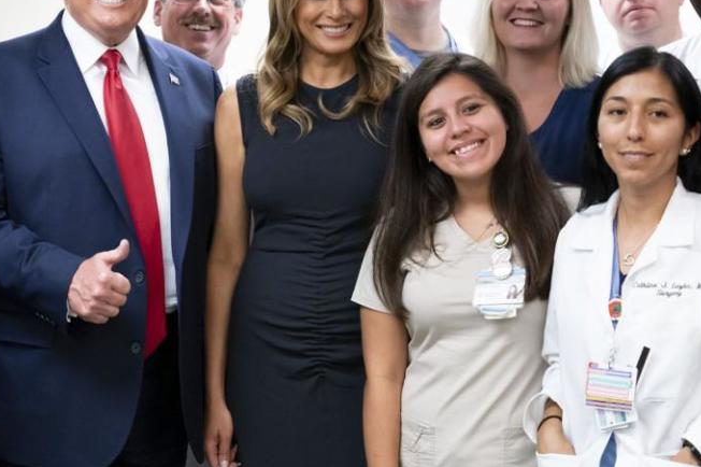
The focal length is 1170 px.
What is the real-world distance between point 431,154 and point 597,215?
38cm

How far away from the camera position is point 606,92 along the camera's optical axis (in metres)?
2.48

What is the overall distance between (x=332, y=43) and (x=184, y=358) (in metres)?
0.83

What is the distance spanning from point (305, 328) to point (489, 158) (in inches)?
22.4

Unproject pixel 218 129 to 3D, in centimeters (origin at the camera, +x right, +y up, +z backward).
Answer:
(-33, 26, -289)

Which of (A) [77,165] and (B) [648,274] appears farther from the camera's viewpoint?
(A) [77,165]

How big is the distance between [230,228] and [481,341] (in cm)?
73

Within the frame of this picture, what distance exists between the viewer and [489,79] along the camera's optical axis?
2.62 meters

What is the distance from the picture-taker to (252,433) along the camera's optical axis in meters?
2.75

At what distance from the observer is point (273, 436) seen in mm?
2713

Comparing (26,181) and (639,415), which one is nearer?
(639,415)

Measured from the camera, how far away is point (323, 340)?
106 inches

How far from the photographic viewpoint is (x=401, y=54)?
3.68m

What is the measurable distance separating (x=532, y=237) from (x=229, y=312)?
782 millimetres

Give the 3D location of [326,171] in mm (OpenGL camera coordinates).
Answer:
(-56, 142, -2697)

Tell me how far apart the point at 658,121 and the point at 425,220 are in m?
0.53

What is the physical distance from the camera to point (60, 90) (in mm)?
2741

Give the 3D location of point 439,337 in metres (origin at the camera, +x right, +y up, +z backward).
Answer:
(0.19, -0.22, -2.52)

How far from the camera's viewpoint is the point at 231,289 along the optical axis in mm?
2870

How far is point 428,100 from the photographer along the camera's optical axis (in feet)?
8.56
